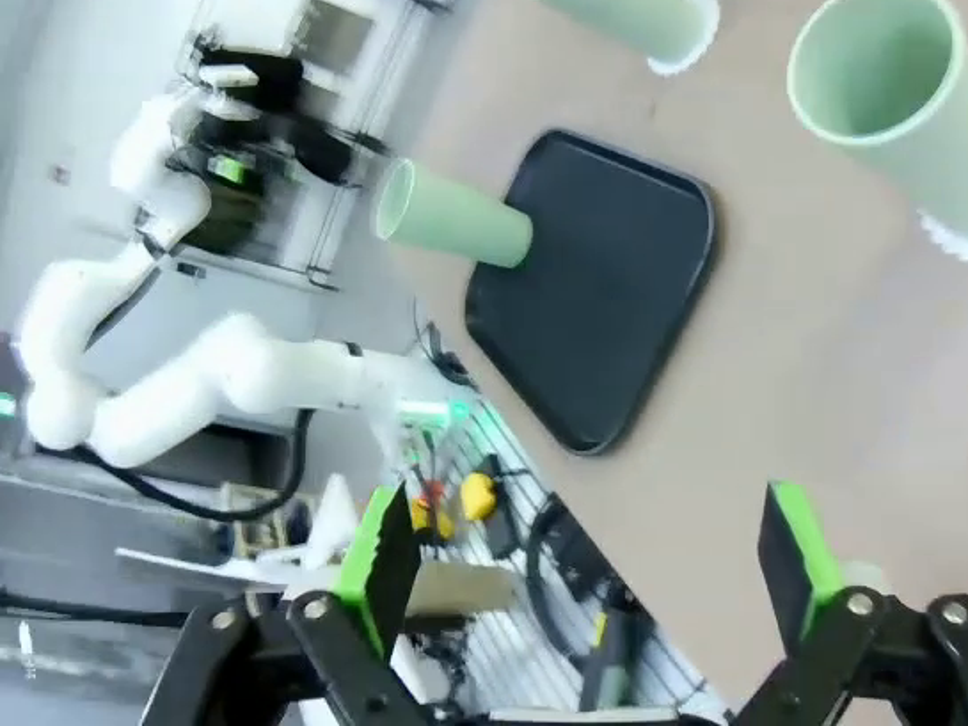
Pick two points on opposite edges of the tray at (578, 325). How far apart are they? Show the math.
Physical span ≈ 26.2 cm
Edges: (530, 407), (640, 159)
Span in the image = √((640 − 530)² + (407 − 159)²) = 271 px
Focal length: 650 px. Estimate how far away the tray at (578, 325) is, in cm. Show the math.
Distance from the camera = focal length × physical span ÷ span in the image = 650 × 26.2 ÷ 271 = 62.8 cm
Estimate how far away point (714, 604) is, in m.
0.424
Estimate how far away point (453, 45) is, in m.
3.503
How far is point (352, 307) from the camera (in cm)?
383.1
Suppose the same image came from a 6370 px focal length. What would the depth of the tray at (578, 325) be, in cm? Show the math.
Distance from the camera = focal length × physical span ÷ span in the image = 6370 × 26.2 ÷ 271 = 615.8 cm
